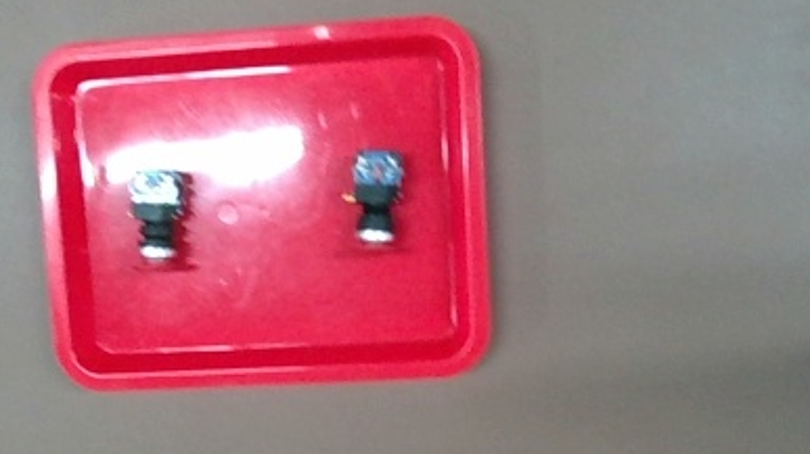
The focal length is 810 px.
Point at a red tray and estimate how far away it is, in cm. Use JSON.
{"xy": [275, 296], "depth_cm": 63.9}
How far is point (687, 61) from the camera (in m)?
0.601
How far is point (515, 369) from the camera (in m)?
0.633
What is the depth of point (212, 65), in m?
0.615
